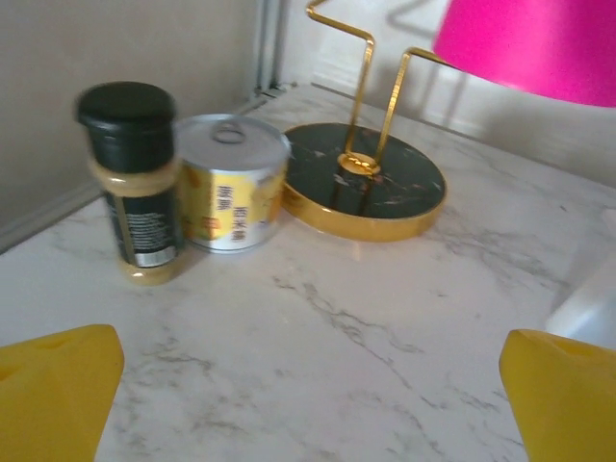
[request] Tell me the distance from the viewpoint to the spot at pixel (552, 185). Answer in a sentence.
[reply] The spot at pixel (552, 185) appears at a camera distance of 39.5 cm.
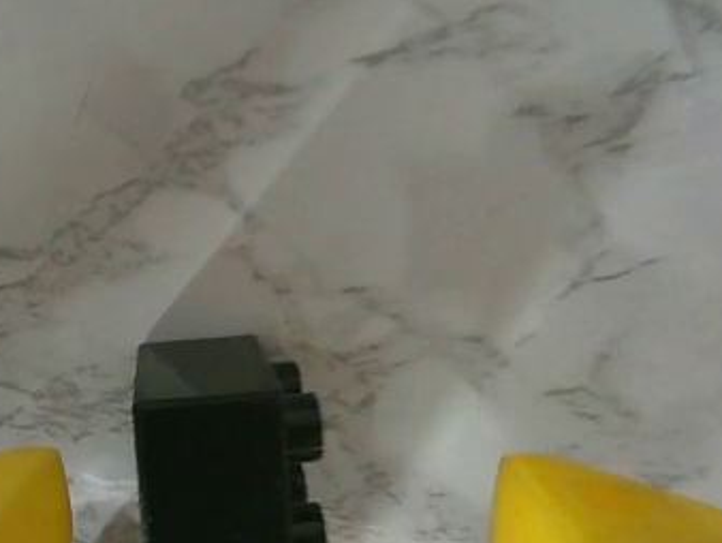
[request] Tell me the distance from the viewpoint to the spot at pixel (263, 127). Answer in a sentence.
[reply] The spot at pixel (263, 127) appears at a camera distance of 13.0 cm.
